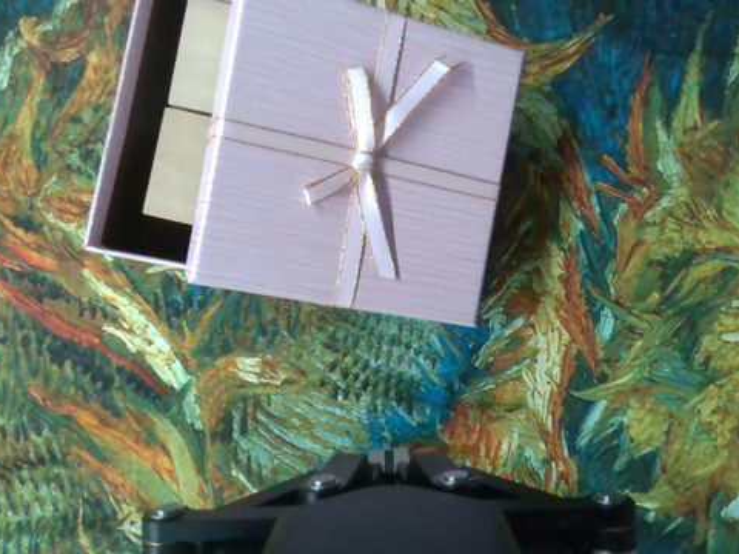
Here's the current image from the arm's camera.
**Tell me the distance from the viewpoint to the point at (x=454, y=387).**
The point at (x=454, y=387) is at a depth of 42.1 centimeters.

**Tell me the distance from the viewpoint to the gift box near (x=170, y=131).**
The gift box near (x=170, y=131) is at a depth of 37.2 centimeters.

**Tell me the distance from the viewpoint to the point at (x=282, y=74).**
The point at (x=282, y=74) is at a depth of 33.4 centimeters.

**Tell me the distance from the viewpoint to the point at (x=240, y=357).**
The point at (x=240, y=357) is at a depth of 42.8 centimeters.

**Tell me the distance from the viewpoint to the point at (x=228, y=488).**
The point at (x=228, y=488) is at a depth of 42.7 centimeters.

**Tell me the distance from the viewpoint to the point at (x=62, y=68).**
The point at (x=62, y=68) is at a depth of 43.5 centimeters.

